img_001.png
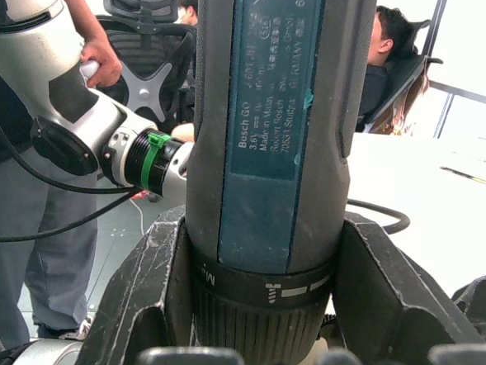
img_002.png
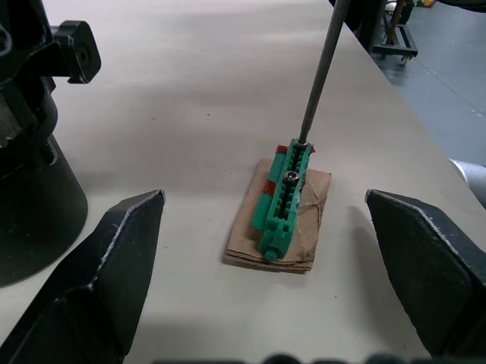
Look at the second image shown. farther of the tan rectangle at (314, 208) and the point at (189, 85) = The point at (189, 85).
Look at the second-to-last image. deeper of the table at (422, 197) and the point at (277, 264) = The table at (422, 197).
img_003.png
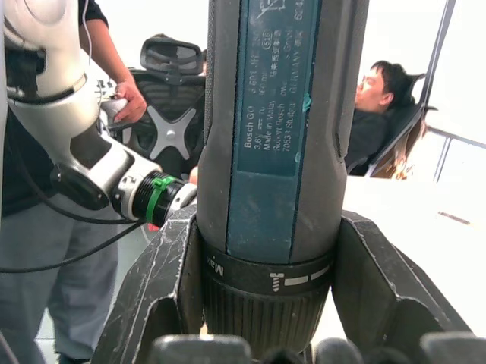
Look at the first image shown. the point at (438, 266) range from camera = 32.5 centimetres.
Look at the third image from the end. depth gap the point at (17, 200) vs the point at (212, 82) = 48.5 centimetres.
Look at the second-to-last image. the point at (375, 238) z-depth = 10.5 centimetres.
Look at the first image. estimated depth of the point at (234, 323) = 7.7 centimetres.
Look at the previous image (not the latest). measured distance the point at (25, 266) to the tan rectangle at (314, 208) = 9.6 centimetres.
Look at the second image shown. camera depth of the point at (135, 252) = 7.5 centimetres.
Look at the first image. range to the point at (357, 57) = 6.3 centimetres.
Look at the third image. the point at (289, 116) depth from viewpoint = 6.2 centimetres.
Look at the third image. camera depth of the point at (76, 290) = 74.2 centimetres.
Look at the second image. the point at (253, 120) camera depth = 15.4 centimetres.
